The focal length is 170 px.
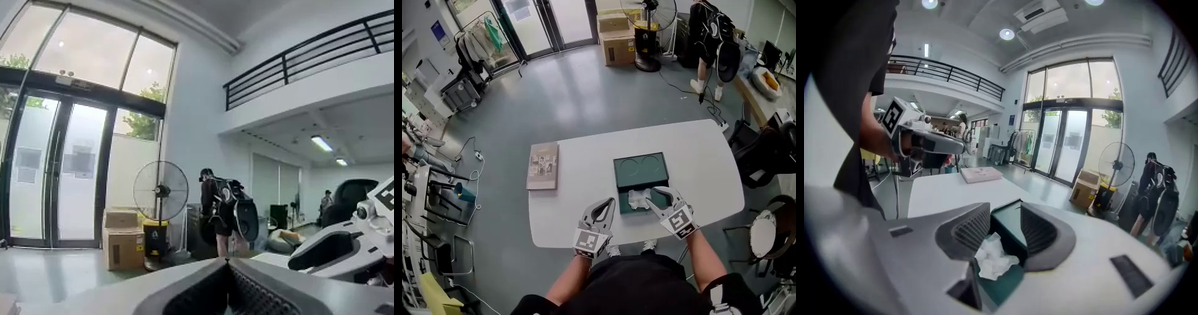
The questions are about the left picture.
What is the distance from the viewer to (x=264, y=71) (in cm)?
321.2

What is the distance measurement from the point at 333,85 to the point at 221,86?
2741mm

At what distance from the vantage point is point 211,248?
250.3 centimetres

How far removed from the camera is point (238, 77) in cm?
380.6

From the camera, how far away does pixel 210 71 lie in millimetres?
4077

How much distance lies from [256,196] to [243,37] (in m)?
4.514

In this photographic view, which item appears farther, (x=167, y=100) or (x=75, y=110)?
(x=167, y=100)

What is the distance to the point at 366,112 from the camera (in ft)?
7.274

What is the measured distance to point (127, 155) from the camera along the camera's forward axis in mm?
3065

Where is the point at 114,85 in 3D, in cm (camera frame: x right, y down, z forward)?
(-157.4, -137.5, 305.8)

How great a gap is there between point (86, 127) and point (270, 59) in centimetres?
367.5

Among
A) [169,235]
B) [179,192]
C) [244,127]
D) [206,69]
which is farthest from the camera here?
[206,69]

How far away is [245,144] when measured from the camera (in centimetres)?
444.3

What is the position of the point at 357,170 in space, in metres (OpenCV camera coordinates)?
(5.937, 0.337, 4.614)

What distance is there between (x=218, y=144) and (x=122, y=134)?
2059mm

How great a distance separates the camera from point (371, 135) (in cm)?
290.2

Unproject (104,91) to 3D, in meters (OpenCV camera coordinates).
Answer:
(-1.689, -1.219, 2.909)

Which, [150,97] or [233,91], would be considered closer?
[150,97]

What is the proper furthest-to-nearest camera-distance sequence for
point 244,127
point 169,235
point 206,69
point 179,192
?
point 206,69 → point 244,127 → point 169,235 → point 179,192

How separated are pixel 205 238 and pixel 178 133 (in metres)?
2.046

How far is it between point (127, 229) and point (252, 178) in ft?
11.008

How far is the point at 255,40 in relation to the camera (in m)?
3.711

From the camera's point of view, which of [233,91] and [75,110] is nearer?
[75,110]
